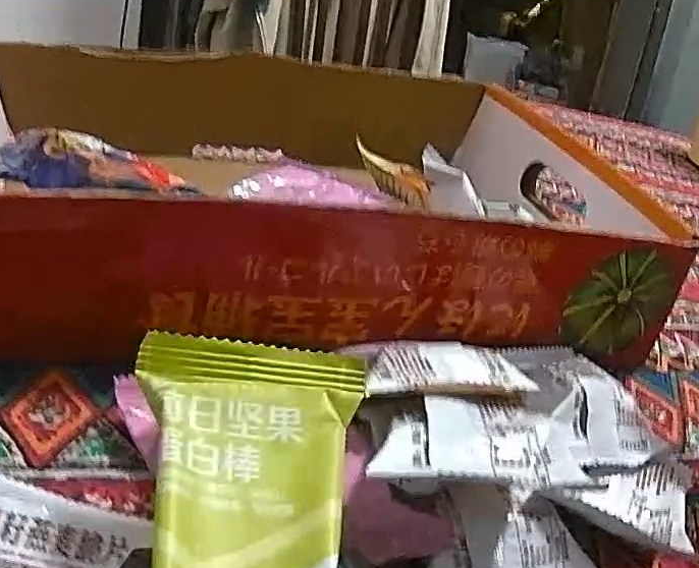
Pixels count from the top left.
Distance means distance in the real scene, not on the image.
Q: Can you measure point [36, 314] to point [98, 331]? Round it.
A: 0.02 metres.
Q: Guess how far point [482, 264] is from the lens. Round it.
A: 0.29 metres.
Q: Which is closer: point [386, 322], point [366, 436]?
A: Point [366, 436].
Q: I'm wondering how far point [366, 436] is from point [589, 356]. Round it.
A: 0.15 metres.
